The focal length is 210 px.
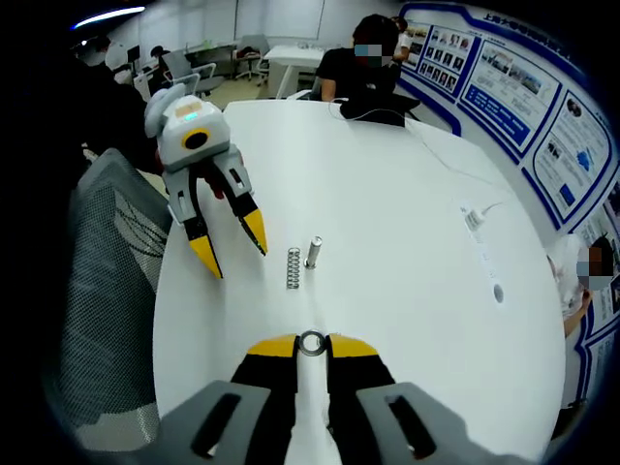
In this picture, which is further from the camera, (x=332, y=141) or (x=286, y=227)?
(x=332, y=141)

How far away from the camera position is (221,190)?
23.9 centimetres

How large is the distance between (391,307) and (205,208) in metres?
0.312

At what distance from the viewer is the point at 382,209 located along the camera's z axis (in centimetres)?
33.9

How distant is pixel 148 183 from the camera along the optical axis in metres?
0.231

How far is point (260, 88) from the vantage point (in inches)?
100.06

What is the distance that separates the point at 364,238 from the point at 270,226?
140 millimetres

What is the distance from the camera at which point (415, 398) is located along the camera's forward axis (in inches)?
1.73

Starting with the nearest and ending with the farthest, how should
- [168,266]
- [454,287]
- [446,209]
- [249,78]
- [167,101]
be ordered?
[167,101], [168,266], [454,287], [446,209], [249,78]

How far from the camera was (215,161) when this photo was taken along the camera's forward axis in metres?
0.195

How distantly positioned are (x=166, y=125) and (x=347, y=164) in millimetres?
342

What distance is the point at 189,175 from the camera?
0.183 metres

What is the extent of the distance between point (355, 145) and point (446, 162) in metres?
0.313

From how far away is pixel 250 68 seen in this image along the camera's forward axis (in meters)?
2.772

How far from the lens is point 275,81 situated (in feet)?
6.751

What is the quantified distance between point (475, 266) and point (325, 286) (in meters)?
0.304

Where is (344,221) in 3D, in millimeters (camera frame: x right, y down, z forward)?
(48, -28, 313)

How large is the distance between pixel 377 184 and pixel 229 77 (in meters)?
4.463

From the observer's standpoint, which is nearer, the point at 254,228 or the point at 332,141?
the point at 254,228

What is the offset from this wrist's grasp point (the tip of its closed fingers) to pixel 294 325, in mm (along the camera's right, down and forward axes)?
(-26, 38, 97)

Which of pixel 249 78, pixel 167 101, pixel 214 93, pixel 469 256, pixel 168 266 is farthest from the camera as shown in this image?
pixel 249 78

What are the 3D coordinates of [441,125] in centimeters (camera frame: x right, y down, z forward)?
(174.2, -155.4, 206.9)

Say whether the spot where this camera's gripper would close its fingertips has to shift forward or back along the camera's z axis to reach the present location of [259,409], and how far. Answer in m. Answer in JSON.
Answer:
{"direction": "back", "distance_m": 0.082}

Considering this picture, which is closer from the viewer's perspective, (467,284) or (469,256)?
(467,284)

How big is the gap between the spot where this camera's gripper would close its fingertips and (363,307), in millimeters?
135

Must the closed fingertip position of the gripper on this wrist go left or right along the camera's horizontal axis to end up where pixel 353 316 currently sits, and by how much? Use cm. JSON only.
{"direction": "right", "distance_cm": 4.5}

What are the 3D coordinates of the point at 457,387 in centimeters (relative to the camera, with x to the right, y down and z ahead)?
(21.5, 22.0, 18.6)
